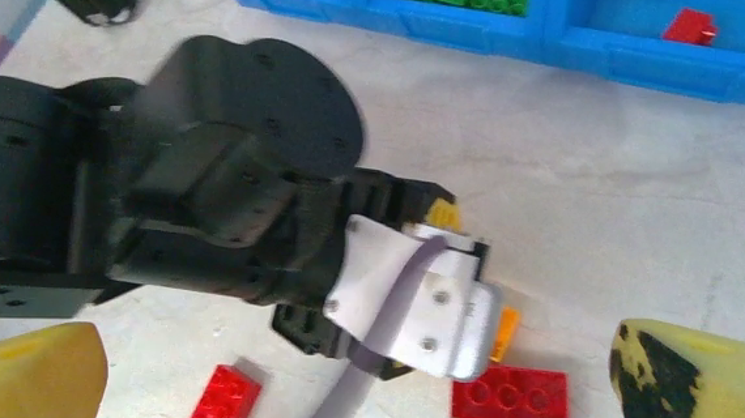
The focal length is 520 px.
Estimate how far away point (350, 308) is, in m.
0.243
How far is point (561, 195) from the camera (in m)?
0.348
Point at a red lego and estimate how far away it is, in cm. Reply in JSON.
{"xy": [527, 400], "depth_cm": 28.4}
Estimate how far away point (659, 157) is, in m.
0.335
